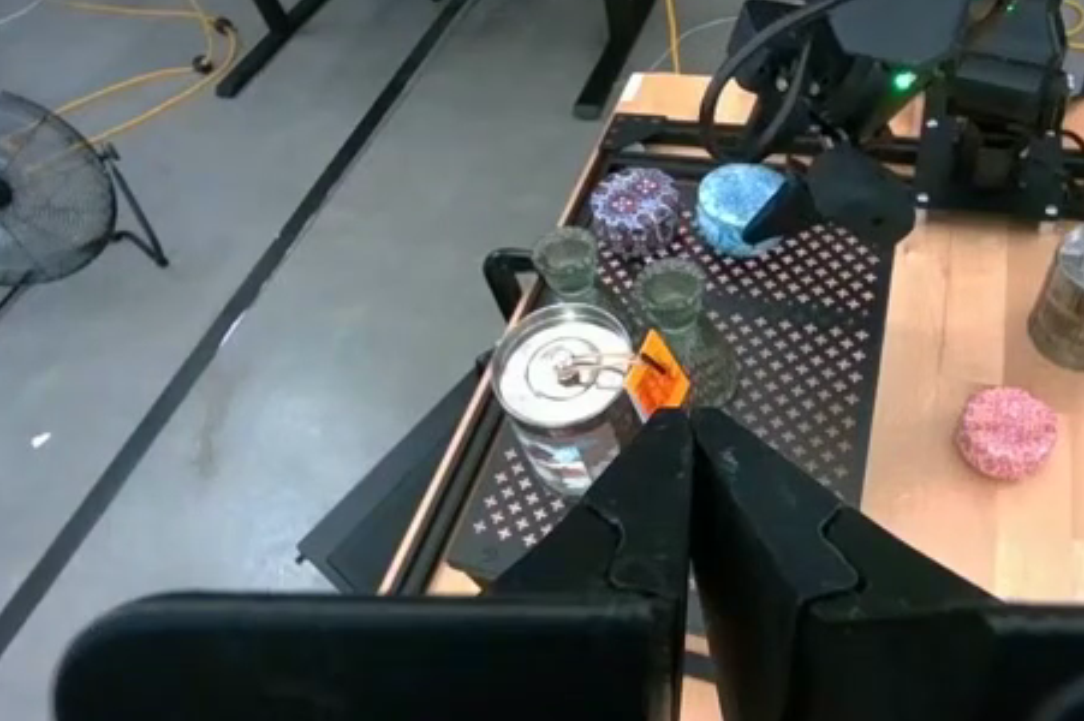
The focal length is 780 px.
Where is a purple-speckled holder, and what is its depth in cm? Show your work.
Pixel: (638, 205)
Edge pixels: (592, 212), (679, 212)
Apparent size = 679 - 592 = 87 px
True size ≈ 6.0 cm
Distance = focal length * true size / apparent size = 780 * 6.0 / 87 = 53.8 cm
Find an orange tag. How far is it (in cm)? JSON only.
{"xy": [654, 380], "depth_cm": 40.7}
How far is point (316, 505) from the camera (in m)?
1.589
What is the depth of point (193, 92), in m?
2.748
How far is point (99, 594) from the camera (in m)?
1.534
